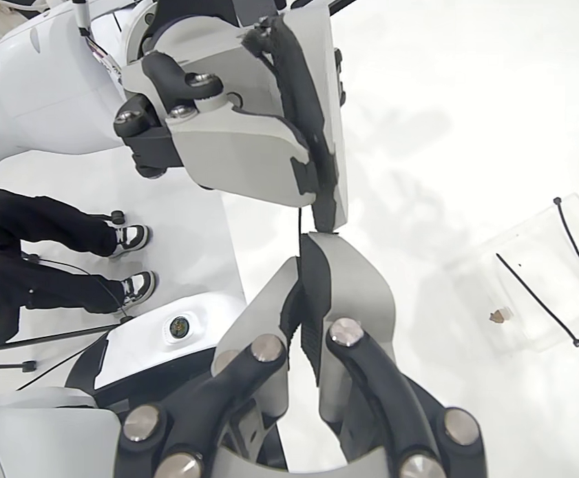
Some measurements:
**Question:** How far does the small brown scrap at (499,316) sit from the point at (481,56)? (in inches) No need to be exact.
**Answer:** 10 in

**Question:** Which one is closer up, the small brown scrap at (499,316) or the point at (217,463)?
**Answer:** the point at (217,463)

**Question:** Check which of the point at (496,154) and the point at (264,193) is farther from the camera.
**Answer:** the point at (496,154)

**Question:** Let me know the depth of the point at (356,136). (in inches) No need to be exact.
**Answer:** 15 in

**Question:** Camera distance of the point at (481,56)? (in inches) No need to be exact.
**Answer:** 13 in

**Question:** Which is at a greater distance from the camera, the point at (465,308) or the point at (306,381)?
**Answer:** the point at (306,381)

